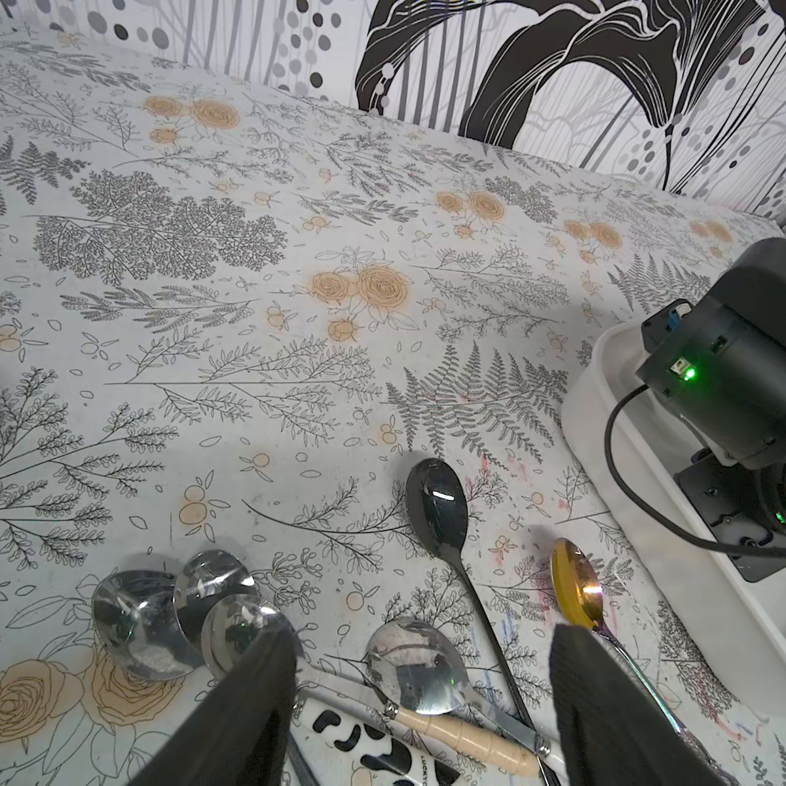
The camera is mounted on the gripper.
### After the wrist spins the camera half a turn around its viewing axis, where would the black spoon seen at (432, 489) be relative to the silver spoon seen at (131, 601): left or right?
left

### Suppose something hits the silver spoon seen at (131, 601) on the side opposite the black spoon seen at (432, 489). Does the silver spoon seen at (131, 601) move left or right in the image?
right

